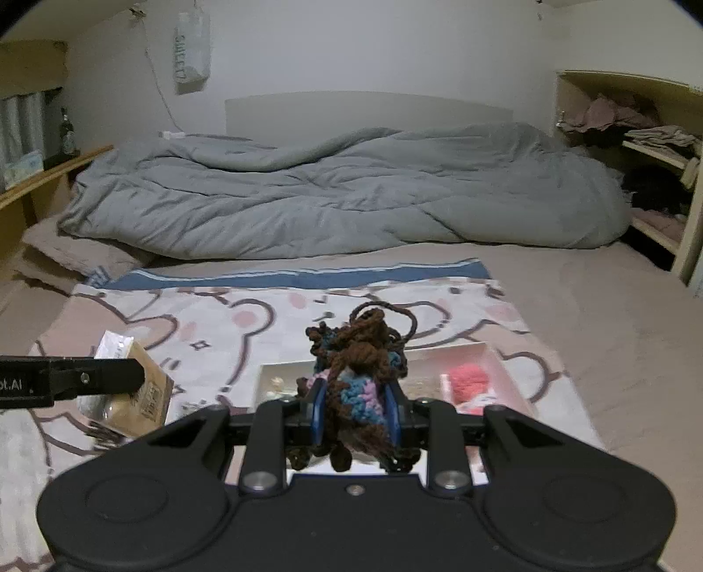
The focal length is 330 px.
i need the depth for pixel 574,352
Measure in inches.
19.3 in
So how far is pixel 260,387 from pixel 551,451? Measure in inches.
14.8 in
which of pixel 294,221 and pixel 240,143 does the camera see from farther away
pixel 240,143
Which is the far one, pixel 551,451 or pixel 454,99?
pixel 454,99
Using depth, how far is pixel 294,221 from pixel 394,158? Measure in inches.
17.2 in
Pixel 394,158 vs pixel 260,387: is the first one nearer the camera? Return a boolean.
false
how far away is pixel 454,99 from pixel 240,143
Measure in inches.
33.9 in
